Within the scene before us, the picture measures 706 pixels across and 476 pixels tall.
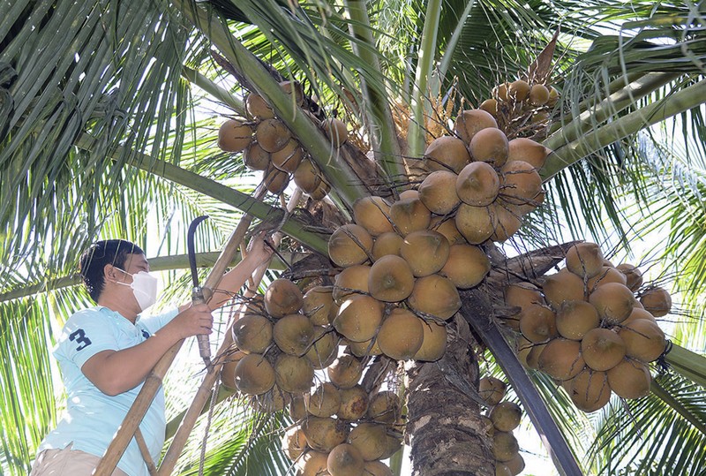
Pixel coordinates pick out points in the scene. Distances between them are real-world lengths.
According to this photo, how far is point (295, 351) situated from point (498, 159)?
75 cm

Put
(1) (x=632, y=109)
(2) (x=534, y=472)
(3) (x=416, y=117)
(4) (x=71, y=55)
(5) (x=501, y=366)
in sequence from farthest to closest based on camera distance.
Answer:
1. (2) (x=534, y=472)
2. (1) (x=632, y=109)
3. (3) (x=416, y=117)
4. (5) (x=501, y=366)
5. (4) (x=71, y=55)

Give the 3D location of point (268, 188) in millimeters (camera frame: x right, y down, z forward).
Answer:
(-264, -155, 2561)

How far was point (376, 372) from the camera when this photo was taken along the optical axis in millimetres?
2584

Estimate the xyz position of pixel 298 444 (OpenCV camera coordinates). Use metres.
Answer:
(-0.17, 0.65, 2.56)

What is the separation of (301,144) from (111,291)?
99 cm

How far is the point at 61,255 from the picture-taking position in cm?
194

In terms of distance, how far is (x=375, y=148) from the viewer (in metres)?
2.66

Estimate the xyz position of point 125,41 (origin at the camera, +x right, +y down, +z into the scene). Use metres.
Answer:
(-0.52, -0.45, 1.88)

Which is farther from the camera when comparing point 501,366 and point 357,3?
point 357,3

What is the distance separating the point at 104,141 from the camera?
1.93 metres

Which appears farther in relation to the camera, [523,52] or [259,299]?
[523,52]

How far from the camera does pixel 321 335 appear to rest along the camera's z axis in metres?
2.29

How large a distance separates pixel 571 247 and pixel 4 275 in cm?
148

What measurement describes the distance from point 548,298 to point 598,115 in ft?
2.03

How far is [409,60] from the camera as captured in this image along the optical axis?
2830 millimetres

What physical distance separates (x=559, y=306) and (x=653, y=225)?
2.31 meters

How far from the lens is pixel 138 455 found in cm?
245

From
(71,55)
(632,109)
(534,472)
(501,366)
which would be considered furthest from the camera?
(534,472)

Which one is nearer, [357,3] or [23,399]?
[357,3]

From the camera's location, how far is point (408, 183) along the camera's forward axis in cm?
221

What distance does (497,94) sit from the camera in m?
2.68

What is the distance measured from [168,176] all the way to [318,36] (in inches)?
37.7
